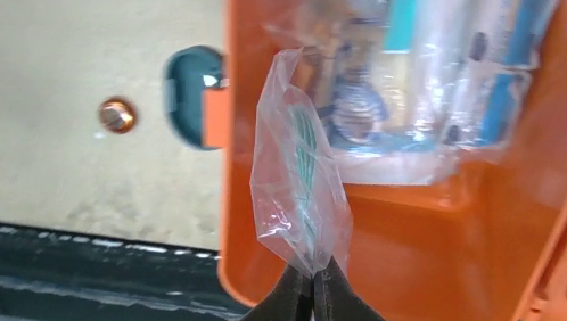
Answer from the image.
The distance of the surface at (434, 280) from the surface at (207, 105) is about 16.9 cm.
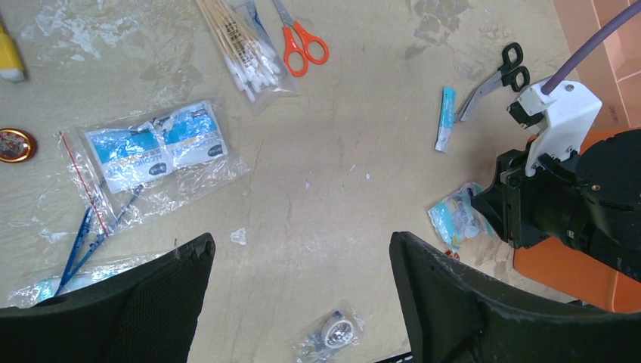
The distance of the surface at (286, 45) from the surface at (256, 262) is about 21.5 cm.
